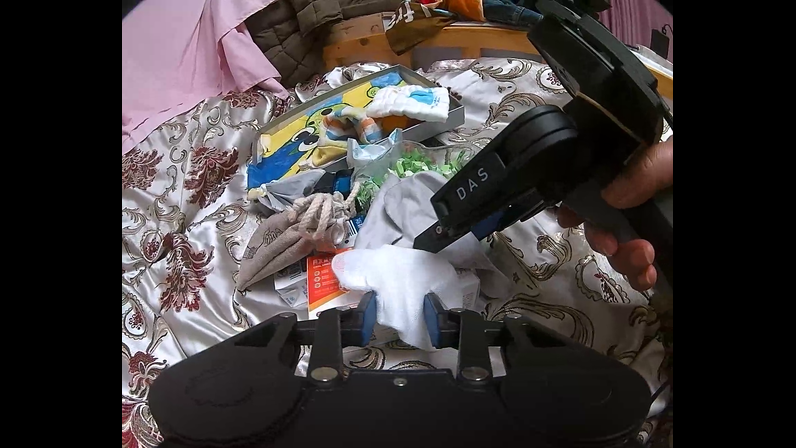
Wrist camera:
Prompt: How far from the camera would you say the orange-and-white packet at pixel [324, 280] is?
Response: 7.7 in

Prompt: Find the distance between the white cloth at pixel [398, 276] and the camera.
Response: 6.2 in

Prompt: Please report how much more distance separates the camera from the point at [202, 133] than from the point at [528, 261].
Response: 8.0 in

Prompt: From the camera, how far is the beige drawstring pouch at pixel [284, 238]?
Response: 8.2 in

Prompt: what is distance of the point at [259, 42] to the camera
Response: 22.8 in

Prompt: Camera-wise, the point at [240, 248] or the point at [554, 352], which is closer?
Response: the point at [554, 352]

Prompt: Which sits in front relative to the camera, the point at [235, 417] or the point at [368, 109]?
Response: the point at [235, 417]

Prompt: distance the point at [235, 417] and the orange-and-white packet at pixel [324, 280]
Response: 6.3 in

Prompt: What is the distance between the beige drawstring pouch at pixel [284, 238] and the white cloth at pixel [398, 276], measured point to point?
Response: 4.5 in

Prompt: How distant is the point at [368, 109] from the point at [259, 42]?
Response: 26.3 in

